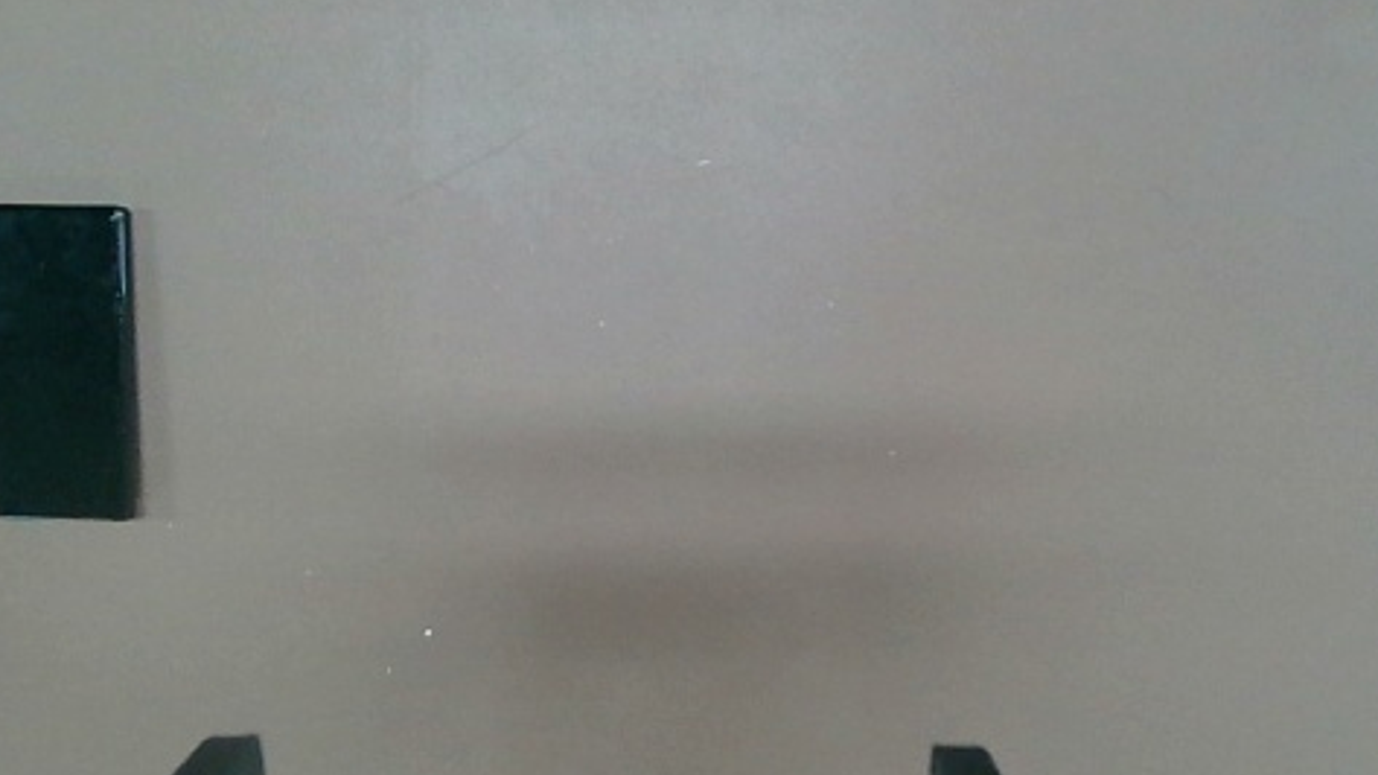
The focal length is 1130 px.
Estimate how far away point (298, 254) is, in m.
0.56
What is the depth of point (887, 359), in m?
0.57
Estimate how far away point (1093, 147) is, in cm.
56.2
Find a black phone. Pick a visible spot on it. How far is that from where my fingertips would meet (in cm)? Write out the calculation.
Where the fingertips would meet: pixel (609, 770), depth ≈ 16.4 cm
Black phone: pixel (50, 260), depth ≈ 54.9 cm
Ahead = object depth − fingertip depth = 54.9 − 16.4 = 38.5 cm
Right of the fingertips ≈ -29.9 cm
Down from the fingertips ≈ -10.8 cm
Straight-line distance = √(ahead² + right² + down²) = √(38.5² + (-29.9)² + (-10.8)²) = 49.9 cm
